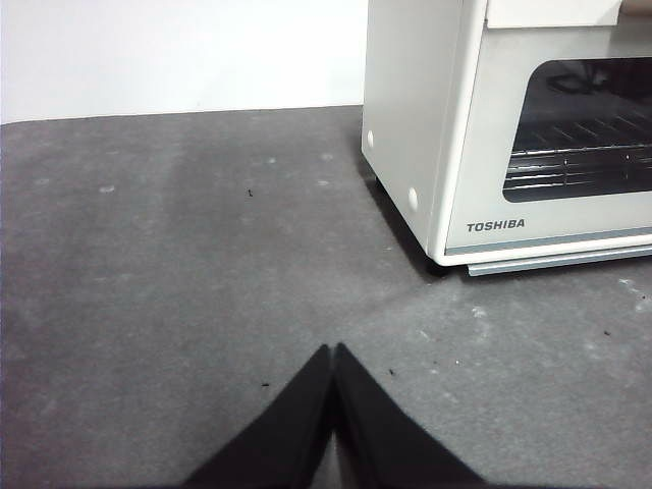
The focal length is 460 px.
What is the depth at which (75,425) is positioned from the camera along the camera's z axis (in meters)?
0.24

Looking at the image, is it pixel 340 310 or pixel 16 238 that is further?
pixel 16 238

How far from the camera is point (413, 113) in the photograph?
1.055 ft

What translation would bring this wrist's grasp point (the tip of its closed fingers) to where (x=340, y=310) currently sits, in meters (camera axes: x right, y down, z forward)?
(0.004, 0.016, 0.196)

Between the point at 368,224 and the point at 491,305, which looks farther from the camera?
the point at 368,224

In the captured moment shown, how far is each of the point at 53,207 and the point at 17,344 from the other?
19.0 cm

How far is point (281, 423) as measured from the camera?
8.2 cm

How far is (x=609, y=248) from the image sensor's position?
13.30 inches

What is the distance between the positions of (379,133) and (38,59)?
489 millimetres

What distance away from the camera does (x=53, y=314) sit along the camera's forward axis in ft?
1.03

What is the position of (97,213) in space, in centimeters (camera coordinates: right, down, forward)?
(-21.8, -2.9, 42.8)

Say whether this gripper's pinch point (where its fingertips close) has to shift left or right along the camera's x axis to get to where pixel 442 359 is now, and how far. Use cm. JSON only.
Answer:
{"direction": "right", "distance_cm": 6.6}

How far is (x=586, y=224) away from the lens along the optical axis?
0.33 m

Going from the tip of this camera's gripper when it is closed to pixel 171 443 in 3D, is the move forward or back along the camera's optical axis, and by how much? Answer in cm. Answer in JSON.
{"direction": "forward", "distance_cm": 11.1}

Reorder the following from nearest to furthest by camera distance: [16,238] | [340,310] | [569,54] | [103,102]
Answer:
[569,54] → [340,310] → [16,238] → [103,102]

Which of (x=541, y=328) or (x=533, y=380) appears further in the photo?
(x=541, y=328)

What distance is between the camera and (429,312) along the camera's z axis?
319 millimetres

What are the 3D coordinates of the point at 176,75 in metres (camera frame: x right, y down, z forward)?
(-0.218, -0.235, 0.646)

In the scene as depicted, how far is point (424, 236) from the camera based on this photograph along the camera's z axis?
1.068ft

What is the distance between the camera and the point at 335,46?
66.3 cm

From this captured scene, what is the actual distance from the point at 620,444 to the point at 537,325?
0.290 ft

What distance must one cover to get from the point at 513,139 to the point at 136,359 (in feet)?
0.86

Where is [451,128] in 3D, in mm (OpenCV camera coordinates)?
(68, -67, 266)

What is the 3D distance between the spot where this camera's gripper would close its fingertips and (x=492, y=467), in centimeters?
14.9

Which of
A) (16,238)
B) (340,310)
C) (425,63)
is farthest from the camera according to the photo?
(16,238)

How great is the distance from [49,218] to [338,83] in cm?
43.8

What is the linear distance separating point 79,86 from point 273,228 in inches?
16.43
